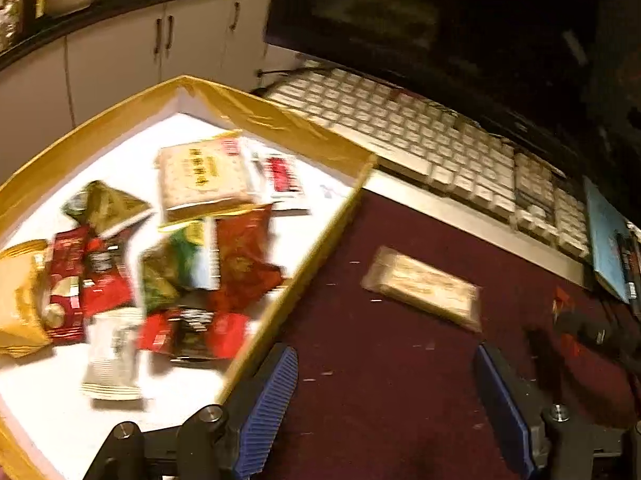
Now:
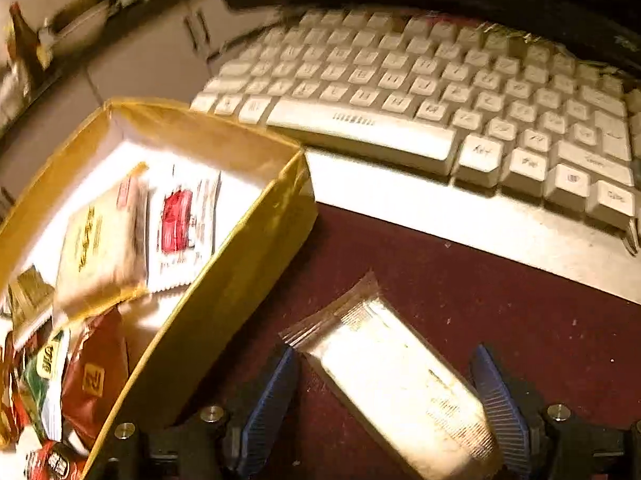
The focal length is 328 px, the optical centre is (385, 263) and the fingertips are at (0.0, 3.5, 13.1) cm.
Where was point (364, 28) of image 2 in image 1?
[375, 92]
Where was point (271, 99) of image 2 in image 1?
[328, 121]
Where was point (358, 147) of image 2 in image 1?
[383, 161]
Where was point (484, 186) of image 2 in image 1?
[442, 191]
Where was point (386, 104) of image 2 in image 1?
[394, 142]
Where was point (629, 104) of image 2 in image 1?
[515, 161]
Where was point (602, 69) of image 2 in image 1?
[503, 140]
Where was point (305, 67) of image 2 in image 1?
[344, 107]
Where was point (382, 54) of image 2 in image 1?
[388, 112]
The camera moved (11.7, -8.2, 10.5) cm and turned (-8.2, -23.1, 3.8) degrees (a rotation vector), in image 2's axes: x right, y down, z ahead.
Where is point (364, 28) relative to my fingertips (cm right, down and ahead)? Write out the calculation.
Match in image 1: (375, 92)
Lens distortion: large, but it has little effect on this depth
Without the rotation = (375, 92) rotated by (8.2, 23.1, -3.8) degrees = (504, 8)
Shift in x = 504 - 364 = 140 px
Pixels from centre = 504 - 385 = 119 px
Depth = (focal length * move right - pixels from centre * move ahead) / shift = (328 * 11.7 - 119 * 10.5) / 140 = (3837.6 - 1249.5) / 140 = 2588.1 / 140 = 18.5 cm
Right of the camera: about -1.5 cm
Down from the camera: about -16.4 cm
Offset = (right, down, depth) - fingertips = (-1.5, -16.4, 18.5) - (0.0, 3.5, 13.1) = (-1.5, -19.9, 5.4) cm
Between the fingers? no
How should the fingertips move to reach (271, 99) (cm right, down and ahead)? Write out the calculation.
Match in image 1: (328, 121)
Lens distortion: large, but it has little effect on this depth
Without the rotation = (328, 121) rotated by (8.2, 23.1, -3.8) degrees = (451, 60)
Shift in x = 451 - 271 = 180 px
Pixels from centre = 451 - 385 = 66 px
Depth = (focal length * move right - pixels from centre * move ahead) / shift = (328 * 11.7 - 66 * 10.5) / 180 = (3837.6 - 693) / 180 = 3144.6 / 180 = 17.5 cm
Right of the camera: about -7.0 cm
Down from the camera: about -10.1 cm
Offset = (right, down, depth) - fingertips = (-7.0, -10.1, 17.5) - (0.0, 3.5, 13.1) = (-7.0, -13.6, 4.4) cm
Between the fingers? no
